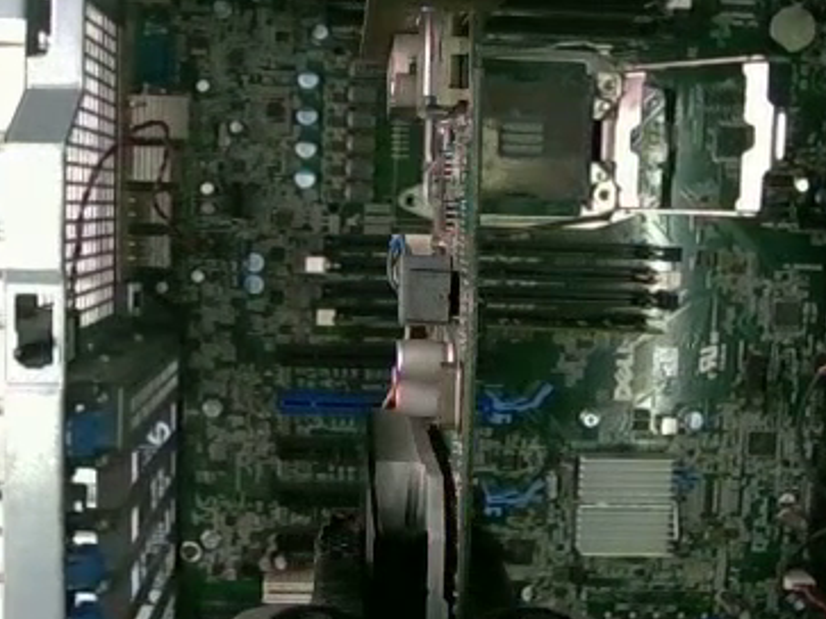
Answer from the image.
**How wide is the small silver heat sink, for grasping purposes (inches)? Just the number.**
1.7

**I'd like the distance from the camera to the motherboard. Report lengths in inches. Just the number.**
15.2

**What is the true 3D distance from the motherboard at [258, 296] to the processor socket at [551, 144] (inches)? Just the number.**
5.5

